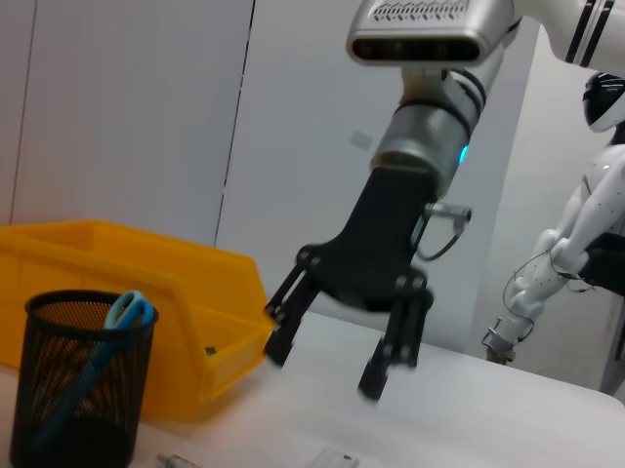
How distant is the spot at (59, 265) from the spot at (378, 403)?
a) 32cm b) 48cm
a
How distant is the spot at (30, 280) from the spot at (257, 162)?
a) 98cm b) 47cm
b
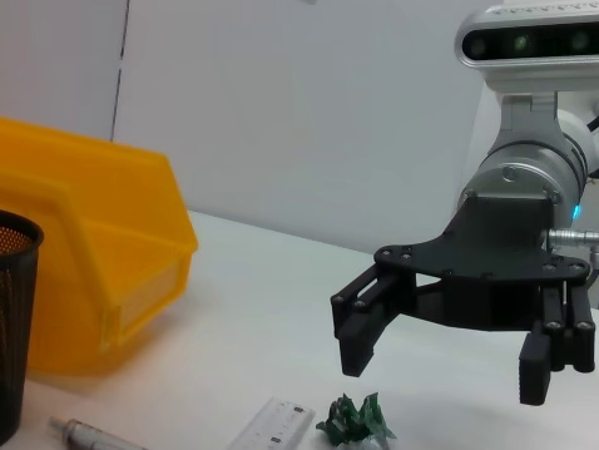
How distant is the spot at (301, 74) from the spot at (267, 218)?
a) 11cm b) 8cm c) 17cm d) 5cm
c
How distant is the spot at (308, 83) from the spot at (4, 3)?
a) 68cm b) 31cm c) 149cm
b
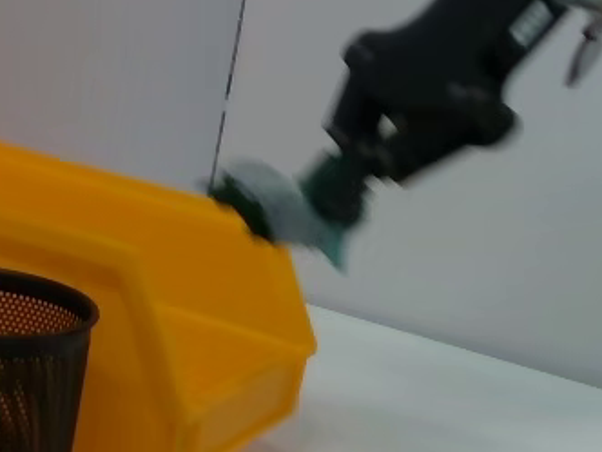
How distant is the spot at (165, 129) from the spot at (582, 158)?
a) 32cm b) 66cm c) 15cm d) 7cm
a
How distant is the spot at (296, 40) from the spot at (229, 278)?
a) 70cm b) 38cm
b
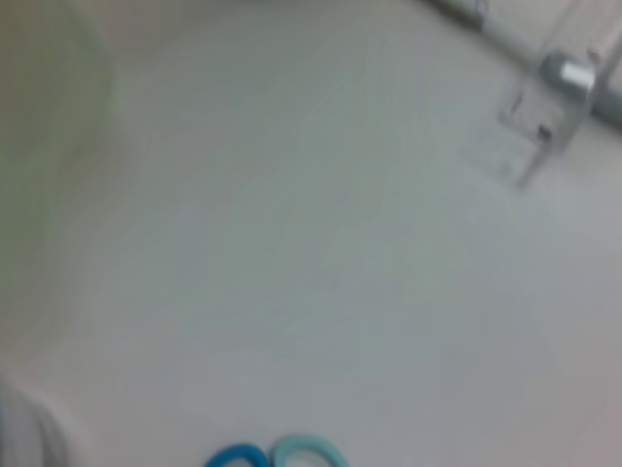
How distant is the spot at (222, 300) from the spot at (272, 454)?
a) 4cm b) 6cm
b
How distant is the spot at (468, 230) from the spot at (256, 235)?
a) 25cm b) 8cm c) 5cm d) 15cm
b
